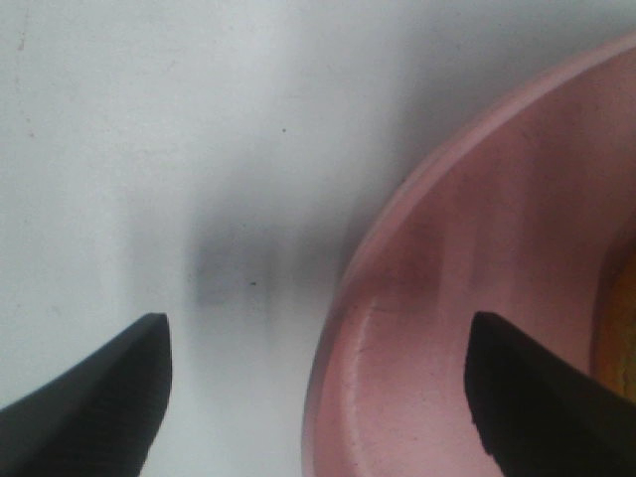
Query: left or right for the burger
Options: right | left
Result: right
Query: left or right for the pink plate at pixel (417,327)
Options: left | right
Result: right
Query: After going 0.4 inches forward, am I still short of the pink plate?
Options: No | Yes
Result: Yes
